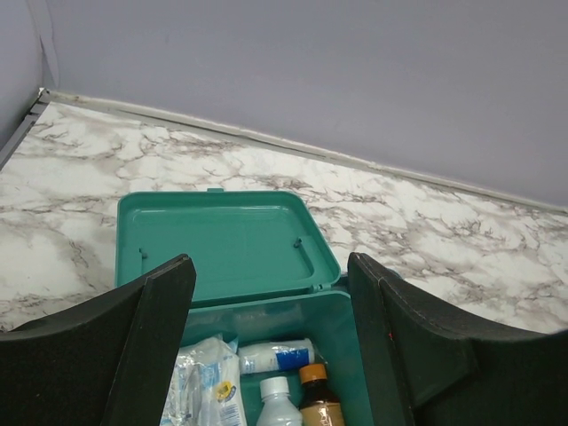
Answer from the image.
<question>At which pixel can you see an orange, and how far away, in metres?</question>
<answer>not visible</answer>
<question>Give the pixel coordinates of a white bottle.</question>
<answer>(280, 404)</answer>
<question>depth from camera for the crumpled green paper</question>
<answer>not found</answer>
<question>Quick one: pixel (17, 41) nearer the lens than pixel (392, 282)?</question>
<answer>no</answer>
<question>Where in the image do you see a white tube, and how far from the camera (in metres)?</question>
<answer>(275, 355), 0.374m</answer>
